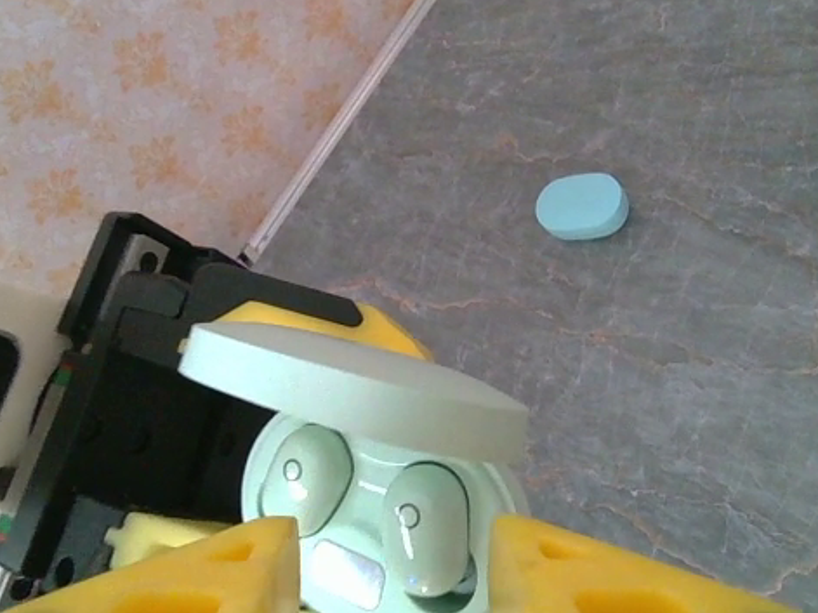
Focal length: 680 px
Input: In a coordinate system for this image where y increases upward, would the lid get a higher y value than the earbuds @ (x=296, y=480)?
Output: yes
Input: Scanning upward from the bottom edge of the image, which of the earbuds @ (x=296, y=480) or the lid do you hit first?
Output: the earbuds
